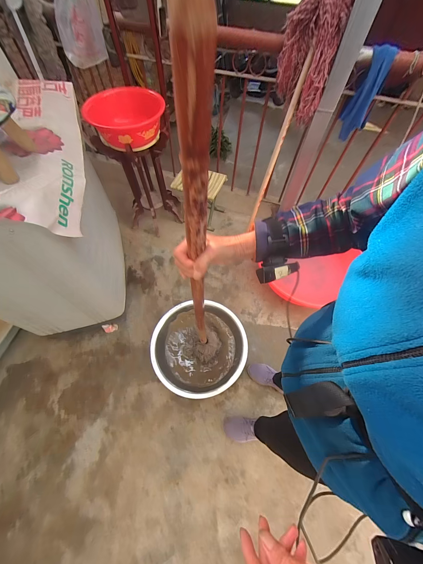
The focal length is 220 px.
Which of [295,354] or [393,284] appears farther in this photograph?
[295,354]

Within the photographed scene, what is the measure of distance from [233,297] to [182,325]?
1.173ft

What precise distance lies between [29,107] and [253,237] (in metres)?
0.97

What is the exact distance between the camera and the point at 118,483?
93.4cm

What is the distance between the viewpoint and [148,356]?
3.926ft

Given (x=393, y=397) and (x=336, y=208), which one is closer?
(x=393, y=397)

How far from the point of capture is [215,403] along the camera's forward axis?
3.609ft

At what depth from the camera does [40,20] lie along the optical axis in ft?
3.78

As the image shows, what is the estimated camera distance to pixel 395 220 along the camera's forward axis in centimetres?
21.5

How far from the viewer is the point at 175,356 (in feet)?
3.78

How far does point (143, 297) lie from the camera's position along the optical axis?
135.9 cm

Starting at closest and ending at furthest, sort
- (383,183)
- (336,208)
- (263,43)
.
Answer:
(383,183) < (336,208) < (263,43)

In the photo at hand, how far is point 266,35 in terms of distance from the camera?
100.2 centimetres

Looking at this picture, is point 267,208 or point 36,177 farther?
point 267,208

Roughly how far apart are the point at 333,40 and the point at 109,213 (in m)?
1.36

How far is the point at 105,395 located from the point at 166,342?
38.5 cm

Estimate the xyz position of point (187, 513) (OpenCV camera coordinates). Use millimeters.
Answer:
(-100, 944, 896)

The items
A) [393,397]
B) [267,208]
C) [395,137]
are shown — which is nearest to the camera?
[393,397]

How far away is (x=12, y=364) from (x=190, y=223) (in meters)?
1.44

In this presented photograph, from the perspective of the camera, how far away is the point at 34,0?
43.63 inches

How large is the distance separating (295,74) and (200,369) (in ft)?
4.91

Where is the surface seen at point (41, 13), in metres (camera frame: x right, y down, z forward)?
(-0.882, -1.388, 1.139)

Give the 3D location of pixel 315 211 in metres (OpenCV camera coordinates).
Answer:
(0.165, -0.111, 0.347)
